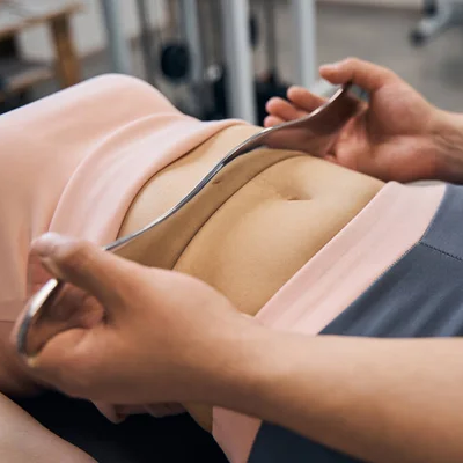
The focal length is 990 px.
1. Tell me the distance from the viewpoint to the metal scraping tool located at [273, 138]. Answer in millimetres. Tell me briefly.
The metal scraping tool located at [273, 138] lies at roughly 755 millimetres from the camera.
